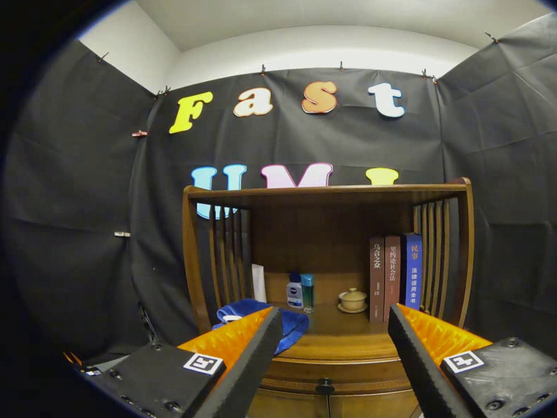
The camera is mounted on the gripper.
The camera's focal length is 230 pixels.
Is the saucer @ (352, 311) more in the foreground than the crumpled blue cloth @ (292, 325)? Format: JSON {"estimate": false}
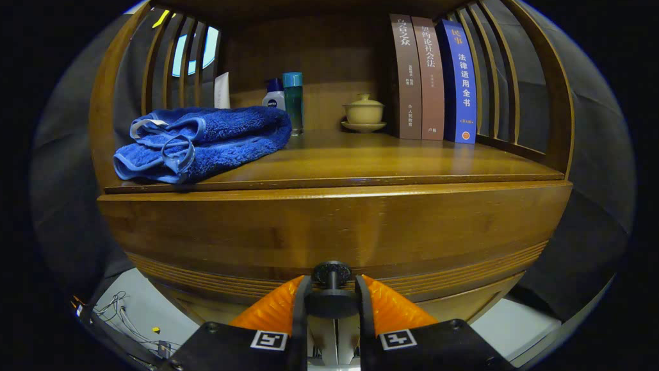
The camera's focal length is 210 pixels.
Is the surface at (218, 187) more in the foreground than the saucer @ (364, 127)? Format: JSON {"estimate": true}
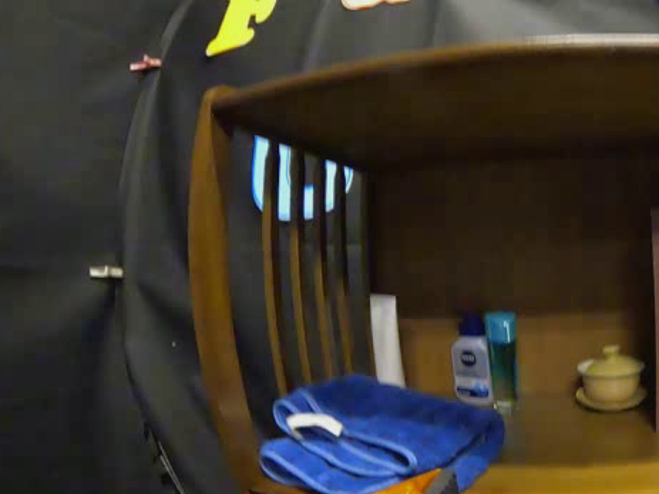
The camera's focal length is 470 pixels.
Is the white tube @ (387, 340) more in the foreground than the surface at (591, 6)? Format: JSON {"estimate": true}
